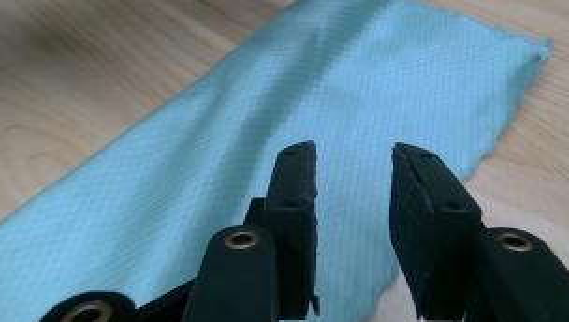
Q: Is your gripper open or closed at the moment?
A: My gripper is open, with a gap between its two fingers.
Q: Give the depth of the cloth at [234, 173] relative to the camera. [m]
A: 0.163 metres.
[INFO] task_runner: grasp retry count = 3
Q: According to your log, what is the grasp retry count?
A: 3 retries
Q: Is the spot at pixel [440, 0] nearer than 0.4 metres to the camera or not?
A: Yes.
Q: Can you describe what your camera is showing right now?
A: A light blue cloth with a fine grid texture and a wavy edge is lying across a surface with a pale wood grain. My two black gripper fingers reach into the view from the bottom, with brass-coloured rings visible on the black parts.
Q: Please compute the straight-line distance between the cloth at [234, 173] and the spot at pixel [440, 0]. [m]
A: 0.151 metres.
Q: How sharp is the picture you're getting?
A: It's a bit soft and grainy, but the main things are still easy to make out.
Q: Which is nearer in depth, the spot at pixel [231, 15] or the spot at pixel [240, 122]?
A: The spot at pixel [240, 122].
